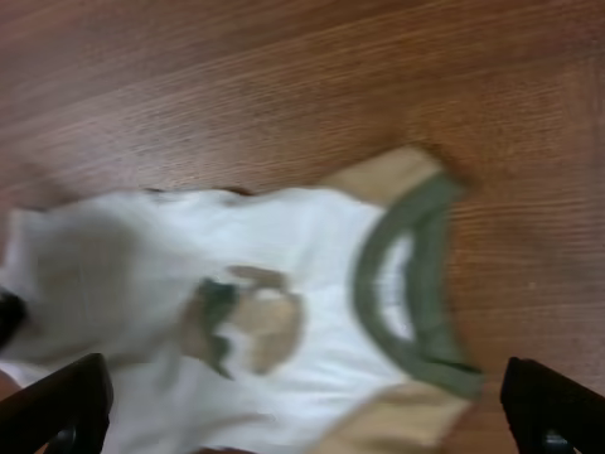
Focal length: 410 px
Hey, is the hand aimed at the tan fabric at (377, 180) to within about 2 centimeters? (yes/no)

no

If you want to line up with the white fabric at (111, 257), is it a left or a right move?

left

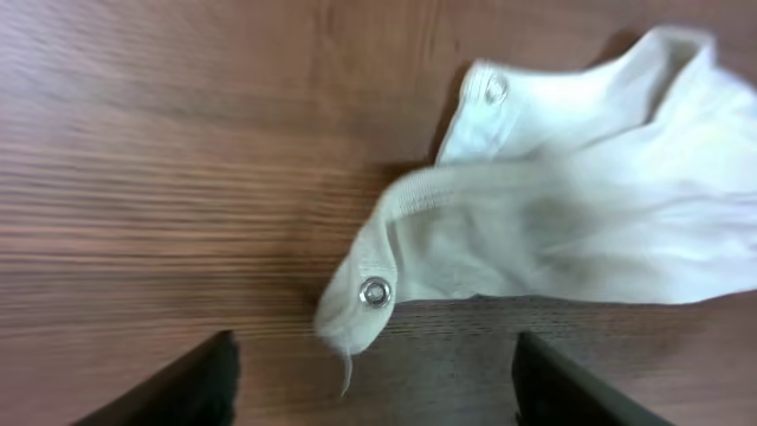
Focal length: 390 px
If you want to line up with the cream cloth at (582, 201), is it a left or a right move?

right

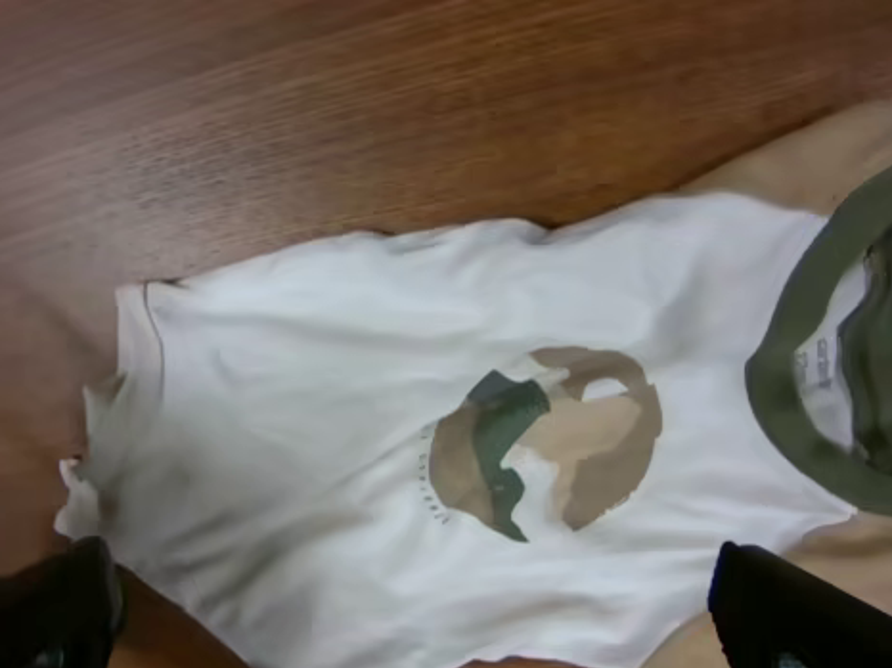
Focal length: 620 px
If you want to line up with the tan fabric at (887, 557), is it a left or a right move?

right

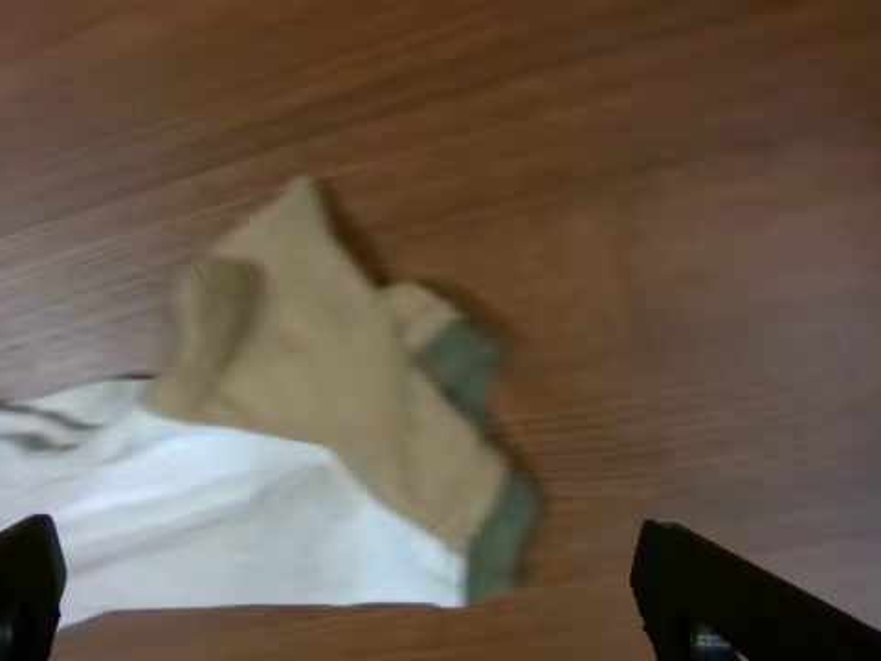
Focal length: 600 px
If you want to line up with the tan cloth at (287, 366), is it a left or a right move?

left

